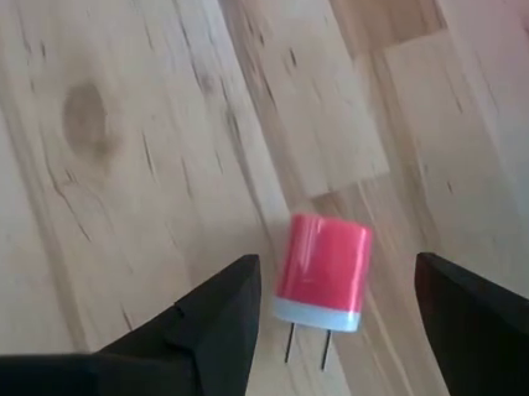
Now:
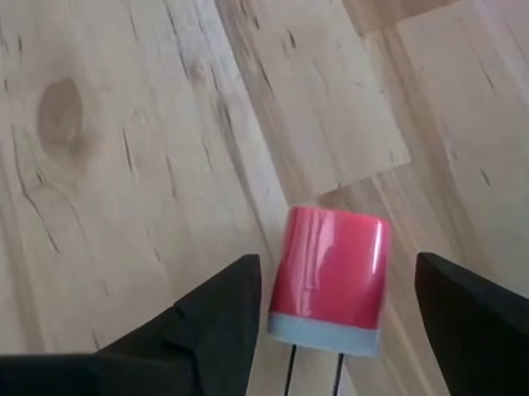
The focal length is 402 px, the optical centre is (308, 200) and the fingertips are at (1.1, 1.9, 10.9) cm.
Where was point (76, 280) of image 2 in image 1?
[105, 263]
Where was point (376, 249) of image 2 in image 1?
[360, 250]
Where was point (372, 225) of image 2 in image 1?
[358, 231]
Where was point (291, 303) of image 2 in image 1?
[291, 292]
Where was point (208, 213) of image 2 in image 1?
[219, 210]
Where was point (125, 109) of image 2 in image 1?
[144, 114]
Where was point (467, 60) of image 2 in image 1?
[441, 85]
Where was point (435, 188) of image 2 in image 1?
[408, 196]
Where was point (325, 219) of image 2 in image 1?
[321, 226]
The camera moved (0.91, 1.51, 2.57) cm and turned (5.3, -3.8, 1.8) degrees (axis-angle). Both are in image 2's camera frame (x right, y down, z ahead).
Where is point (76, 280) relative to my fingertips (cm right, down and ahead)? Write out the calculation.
In image 1: (105, 263)
Lens distortion: small
With the camera's turn undone = (105, 263) rotated by (-5.3, 3.8, -1.8) degrees = (136, 305)
Parallax in x = 136 - 76 = 60 px
Pixels from centre = 136 - 308 = -172 px
Depth = (focal length · move right - pixels from centre · move ahead) / parallax = (402 · 0.91 - (-172) · 2.57) / 60 = (365.82 - (-442.04)) / 60 = 807.86 / 60 = 13.5 cm
Right of the camera = (x - centre x) · depth / focal length = (76 - 308) · 13.5 / 402 = -7.8 cm
Down from the camera = (y - centre y) · depth / focal length = (280 - 200) · 13.5 / 402 = 2.7 cm
From the fingertips = (right, down, depth) - fingertips = (-7.8, 2.7, 13.5) - (1.1, 1.9, 10.9) = (-8.9, 0.8, 2.6) cm
Between the fingers? no
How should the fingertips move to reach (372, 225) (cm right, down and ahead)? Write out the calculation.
In image 1: (358, 231)
Lens distortion: small
With the camera's turn undone = (358, 231) rotated by (-5.3, 3.8, -1.8) degrees = (388, 267)
Parallax in y = 267 - 225 = 42 px
Pixels from centre = 267 - 200 = 67 px
Depth = (focal length · move down - pixels from centre · move ahead) / parallax = (402 · 1.51 - 67 · 2.57) / 42 = (607.02 - 172.19) / 42 = 434.83 / 42 = 10.4 cm
Right of the camera = (x - centre x) · depth / focal length = (372 - 308) · 10.4 / 402 = 1.7 cm
Down from the camera = (y - centre y) · depth / focal length = (225 - 200) · 10.4 / 402 = 0.6 cm
From the fingertips = (right, down, depth) - fingertips = (1.7, 0.6, 10.4) - (1.1, 1.9, 10.9) = (0.6, -1.3, -0.5) cm
Between the fingers? maybe
